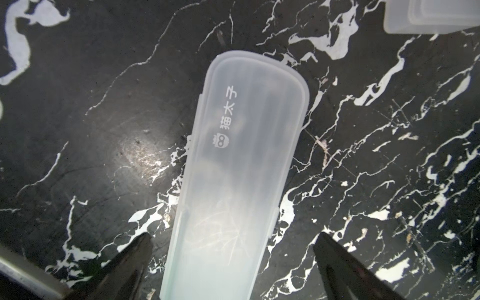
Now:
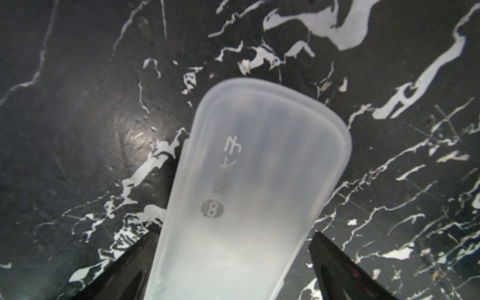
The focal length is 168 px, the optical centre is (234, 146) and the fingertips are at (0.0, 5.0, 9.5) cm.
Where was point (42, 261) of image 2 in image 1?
[113, 199]
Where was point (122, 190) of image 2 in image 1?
[186, 143]
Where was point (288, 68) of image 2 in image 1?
[302, 67]
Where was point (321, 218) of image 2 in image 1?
[322, 178]
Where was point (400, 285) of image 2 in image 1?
[383, 245]
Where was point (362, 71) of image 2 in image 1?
[346, 73]
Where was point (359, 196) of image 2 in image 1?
[348, 162]
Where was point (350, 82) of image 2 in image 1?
[339, 80]
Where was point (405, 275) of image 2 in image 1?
[386, 235]
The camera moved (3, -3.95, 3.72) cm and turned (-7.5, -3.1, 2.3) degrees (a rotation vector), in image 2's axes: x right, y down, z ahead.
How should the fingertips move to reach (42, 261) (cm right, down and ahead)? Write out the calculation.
In image 1: (113, 199)
Lens distortion: small
Corrected for the turn = (113, 199) rotated by (7.5, 3.1, -2.3) degrees = (132, 178)
Parallax in x = 132 - 42 = 90 px
Pixels from centre = 132 - 234 = -102 px
Depth = (focal length × move right - pixels from centre × move ahead) / parallax = (168 × 3 - (-102) × 3.72) / 90 = (504 - (-379.44)) / 90 = 883.44 / 90 = 9.8 cm
Right of the camera ≈ -11.2 cm
Down from the camera ≈ 6.3 cm
Offset = (right, down, depth) - fingertips = (-11.2, 6.3, 9.8) - (0.0, 5.0, 9.5) = (-11.2, 1.3, 0.3) cm
Would the fingertips close on that exact spot? no
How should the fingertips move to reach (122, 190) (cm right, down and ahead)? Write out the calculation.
In image 1: (186, 143)
Lens distortion: small
Corrected for the turn = (186, 143) rotated by (7.5, 3.1, -2.3) degrees = (195, 123)
Parallax in x = 195 - 122 = 73 px
Pixels from centre = 195 - 234 = -39 px
Depth = (focal length × move right - pixels from centre × move ahead) / parallax = (168 × 3 - (-39) × 3.72) / 73 = (504 - (-145.08)) / 73 = 649.08 / 73 = 8.9 cm
Right of the camera = (x - centre x) × depth / focal length = (122 - 234) × 8.9 / 168 = -5.9 cm
Down from the camera = (y - centre y) × depth / focal length = (190 - 146) × 8.9 / 168 = 2.3 cm
Offset = (right, down, depth) - fingertips = (-5.9, 2.3, 8.9) - (0.0, 5.0, 9.5) = (-5.9, -2.7, -0.6) cm
Would the fingertips close on that exact spot? no
